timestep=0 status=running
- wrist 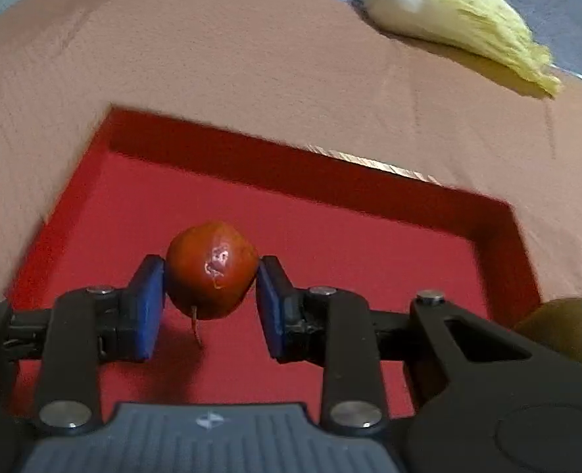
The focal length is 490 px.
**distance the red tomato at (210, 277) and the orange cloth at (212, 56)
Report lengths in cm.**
Close to 23.6cm.

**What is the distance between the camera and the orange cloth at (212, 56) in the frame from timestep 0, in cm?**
The camera is 33.1cm from the orange cloth at (212, 56) in the frame from timestep 0.

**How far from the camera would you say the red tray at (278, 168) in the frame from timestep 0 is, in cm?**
I'd say 26.0cm.

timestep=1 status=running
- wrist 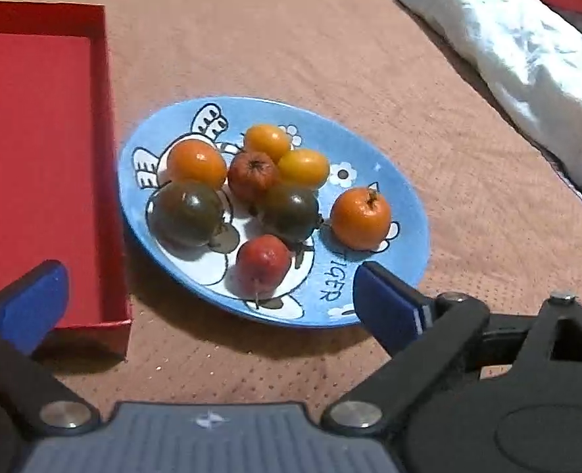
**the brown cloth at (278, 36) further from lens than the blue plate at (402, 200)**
Yes.

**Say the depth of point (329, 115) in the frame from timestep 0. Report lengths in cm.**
32.6cm or so.

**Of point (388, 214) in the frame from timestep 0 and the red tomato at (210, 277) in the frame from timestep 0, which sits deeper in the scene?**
Point (388, 214) in the frame from timestep 0 is more distant.

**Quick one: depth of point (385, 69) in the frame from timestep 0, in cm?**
It's about 38.5cm away.

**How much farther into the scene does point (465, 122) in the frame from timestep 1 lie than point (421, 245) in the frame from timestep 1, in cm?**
Point (465, 122) in the frame from timestep 1 is 17.0cm farther back.

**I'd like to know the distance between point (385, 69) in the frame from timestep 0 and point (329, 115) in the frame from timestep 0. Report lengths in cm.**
Just about 9.5cm.

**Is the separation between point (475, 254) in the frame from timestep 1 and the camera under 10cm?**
No.

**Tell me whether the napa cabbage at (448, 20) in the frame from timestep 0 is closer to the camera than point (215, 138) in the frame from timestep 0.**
No.

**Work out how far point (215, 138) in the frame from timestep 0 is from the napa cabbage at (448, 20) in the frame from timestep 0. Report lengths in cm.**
roughly 29.4cm

